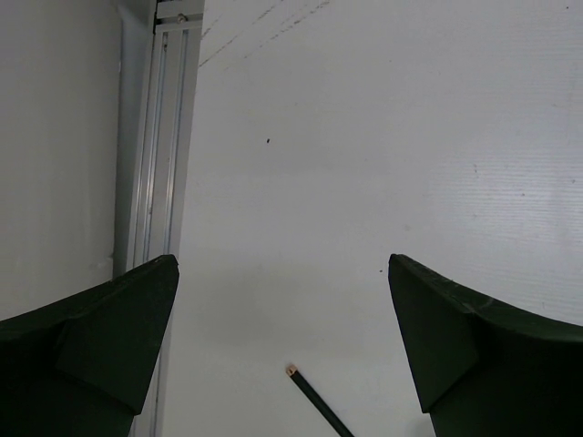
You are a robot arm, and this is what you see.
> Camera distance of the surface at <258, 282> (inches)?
15.0
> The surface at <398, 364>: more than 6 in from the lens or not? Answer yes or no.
yes
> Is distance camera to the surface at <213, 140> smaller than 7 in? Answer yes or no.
no
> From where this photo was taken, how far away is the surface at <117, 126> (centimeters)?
48.6
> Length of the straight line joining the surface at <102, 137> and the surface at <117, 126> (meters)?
0.034
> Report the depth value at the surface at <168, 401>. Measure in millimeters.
407
